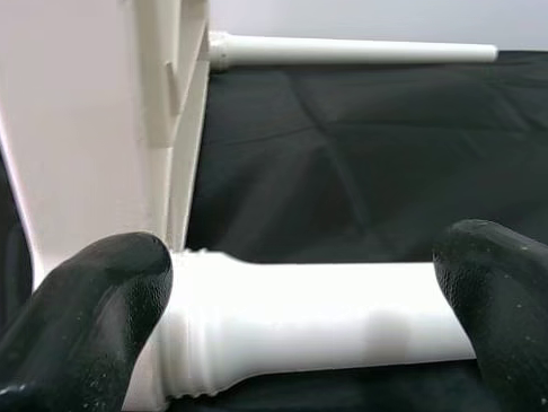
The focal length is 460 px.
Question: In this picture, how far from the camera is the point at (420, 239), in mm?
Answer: Around 225 mm.

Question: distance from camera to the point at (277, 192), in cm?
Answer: The camera is 27.4 cm from the point at (277, 192).

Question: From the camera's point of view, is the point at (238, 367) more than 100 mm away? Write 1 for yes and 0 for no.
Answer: 1

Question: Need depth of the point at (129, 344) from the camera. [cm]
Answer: 7.5 cm from the camera.

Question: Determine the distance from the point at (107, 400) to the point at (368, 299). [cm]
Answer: Close to 10.2 cm.

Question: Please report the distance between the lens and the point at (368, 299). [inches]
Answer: Its depth is about 6.0 in.

